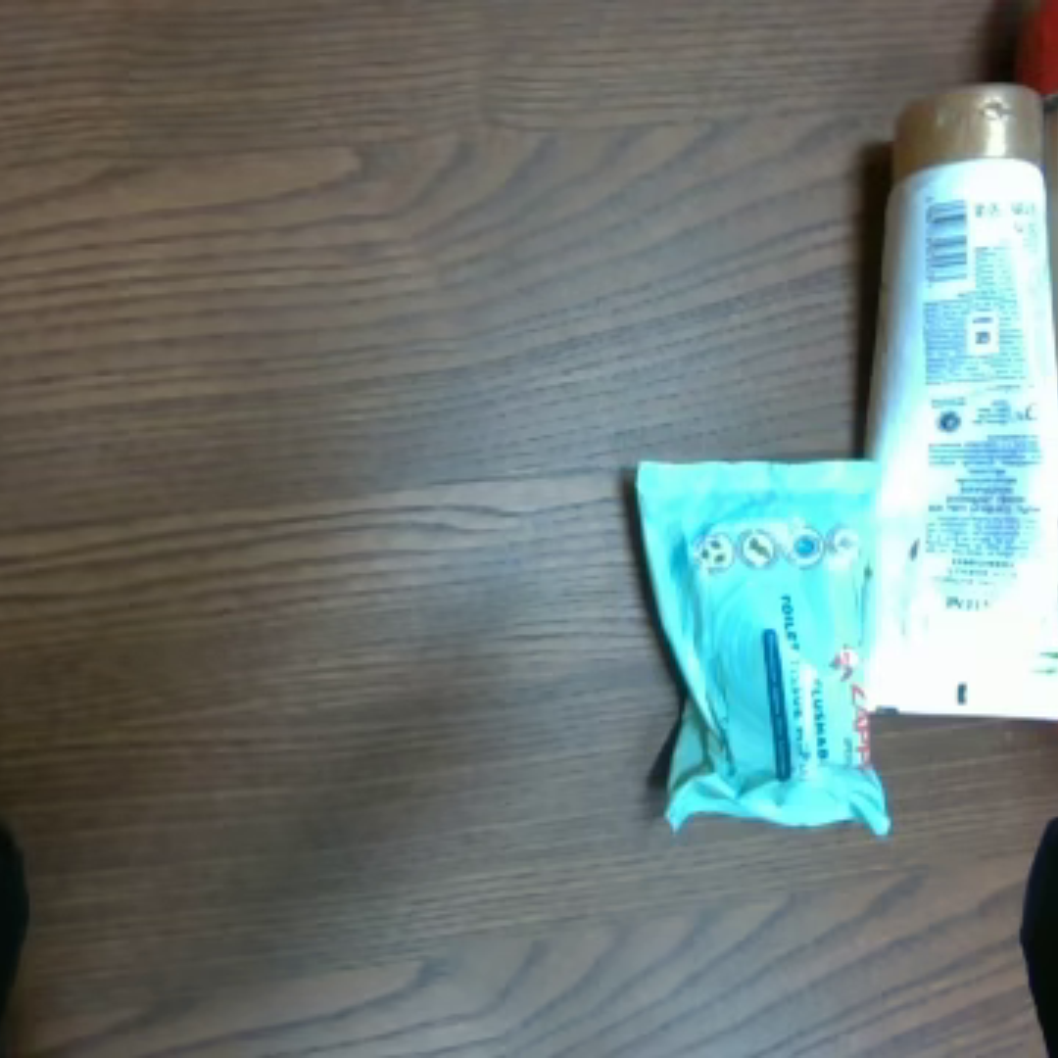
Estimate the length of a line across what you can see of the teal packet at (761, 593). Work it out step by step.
Actual size ≈ 12.1 cm
Edge pixels: (757, 461), (769, 820)
Size in the image = sqrt((769 - 757)^2 + (820 - 461)^2) = 359 px
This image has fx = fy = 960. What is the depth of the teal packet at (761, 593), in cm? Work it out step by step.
Distance = focal length * actual size / size in the image = 960 * 12.1 / 359 = 32.4 cm
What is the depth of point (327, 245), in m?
0.33
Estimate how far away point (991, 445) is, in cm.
31.6
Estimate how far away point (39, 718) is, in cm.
31.7
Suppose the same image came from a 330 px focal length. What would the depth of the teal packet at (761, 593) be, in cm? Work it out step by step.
Distance = focal length * actual size / size in the image = 330 * 12.1 / 359 = 11.1 cm
